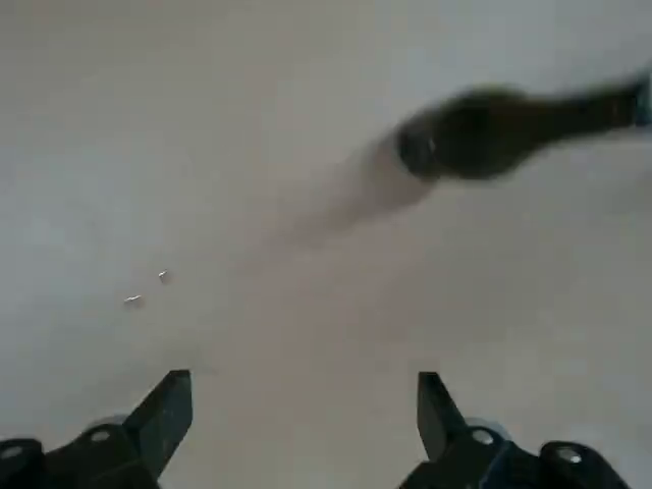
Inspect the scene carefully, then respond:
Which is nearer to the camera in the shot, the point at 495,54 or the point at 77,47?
the point at 77,47

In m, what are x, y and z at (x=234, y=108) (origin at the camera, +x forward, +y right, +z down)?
(0.440, -0.104, -0.158)

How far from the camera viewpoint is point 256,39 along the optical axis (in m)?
0.43

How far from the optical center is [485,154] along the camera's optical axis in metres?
0.33

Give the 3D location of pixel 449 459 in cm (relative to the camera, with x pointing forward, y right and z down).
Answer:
(8.7, 2.7, 4.7)

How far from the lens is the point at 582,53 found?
0.48 metres

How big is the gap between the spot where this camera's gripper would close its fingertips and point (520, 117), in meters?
0.24

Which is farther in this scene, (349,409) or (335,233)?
(349,409)

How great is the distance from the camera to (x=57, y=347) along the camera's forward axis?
0.46 meters

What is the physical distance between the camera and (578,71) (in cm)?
48.3

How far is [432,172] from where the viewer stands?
42.6 cm

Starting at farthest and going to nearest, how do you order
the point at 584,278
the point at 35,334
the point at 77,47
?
the point at 584,278
the point at 35,334
the point at 77,47

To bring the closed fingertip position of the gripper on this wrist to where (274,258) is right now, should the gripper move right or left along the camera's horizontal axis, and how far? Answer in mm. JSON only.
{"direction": "left", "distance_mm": 56}

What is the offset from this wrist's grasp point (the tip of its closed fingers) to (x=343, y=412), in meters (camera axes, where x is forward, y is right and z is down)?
(0.369, 0.030, 0.165)

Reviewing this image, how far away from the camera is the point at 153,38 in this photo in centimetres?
41.7

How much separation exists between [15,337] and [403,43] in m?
0.56

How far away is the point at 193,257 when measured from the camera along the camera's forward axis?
46.4 centimetres

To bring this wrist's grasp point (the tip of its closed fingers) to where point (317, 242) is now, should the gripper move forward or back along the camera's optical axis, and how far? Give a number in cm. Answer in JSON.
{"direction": "forward", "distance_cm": 32.4}

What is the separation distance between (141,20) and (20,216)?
25.0 cm

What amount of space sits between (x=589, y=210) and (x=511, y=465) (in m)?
0.53

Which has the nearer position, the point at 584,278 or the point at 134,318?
the point at 134,318

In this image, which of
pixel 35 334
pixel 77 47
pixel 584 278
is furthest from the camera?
pixel 584 278

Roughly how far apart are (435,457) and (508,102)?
268 millimetres

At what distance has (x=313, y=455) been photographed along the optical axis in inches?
20.89

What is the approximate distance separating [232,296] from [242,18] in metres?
0.31

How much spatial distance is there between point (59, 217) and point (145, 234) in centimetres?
9.3

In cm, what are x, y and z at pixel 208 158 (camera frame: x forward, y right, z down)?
(44.7, -13.5, -10.4)
